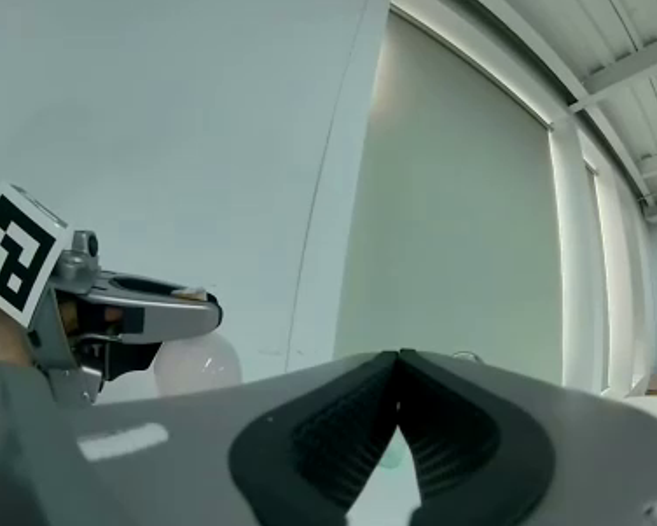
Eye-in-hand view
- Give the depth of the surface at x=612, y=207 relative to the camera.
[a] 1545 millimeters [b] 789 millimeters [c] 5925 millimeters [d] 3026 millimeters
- a
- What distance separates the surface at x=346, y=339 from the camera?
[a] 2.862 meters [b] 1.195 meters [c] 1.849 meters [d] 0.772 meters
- d
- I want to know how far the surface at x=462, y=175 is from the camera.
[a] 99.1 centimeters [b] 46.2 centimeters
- a
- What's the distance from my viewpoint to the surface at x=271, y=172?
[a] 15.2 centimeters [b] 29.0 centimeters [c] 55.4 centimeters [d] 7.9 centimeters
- c
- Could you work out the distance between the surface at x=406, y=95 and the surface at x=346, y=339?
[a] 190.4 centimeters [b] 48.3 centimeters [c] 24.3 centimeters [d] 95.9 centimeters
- d
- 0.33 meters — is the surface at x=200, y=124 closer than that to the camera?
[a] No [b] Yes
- a
